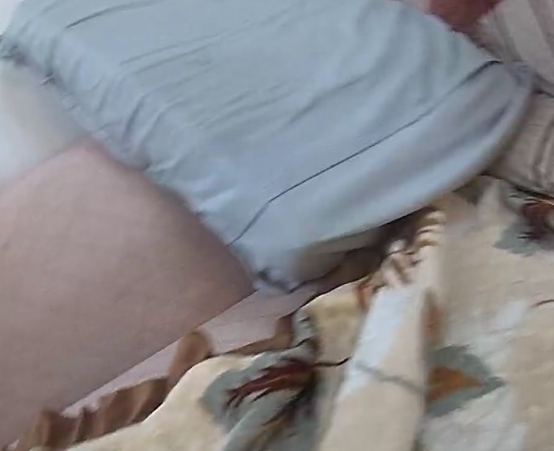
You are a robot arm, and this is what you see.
What's the depth of the surface at (152, 428) in this frame? A rough figure will do. -> Maybe 31 centimetres.
For my depth test, please say which of the surface at (143, 387) and the surface at (6, 313) is the farther object. -> The surface at (6, 313), it's more distant.
How far away from the viewer does the surface at (475, 123) sit? A rough figure will do. -> 44 centimetres, roughly.
In this picture, how far from the camera is the surface at (336, 28)? A rough figure will do. -> The camera is 48 centimetres from the surface at (336, 28).
The surface at (404, 384) is how far from the camera? A rough figure will do. -> It's roughly 25 centimetres from the lens.
The surface at (477, 279) — depth? A rough figure will do. -> That's 35 centimetres.
how far apart the surface at (152, 428) and the surface at (477, 279)
A rough figure will do. -> They're about 27 centimetres apart.
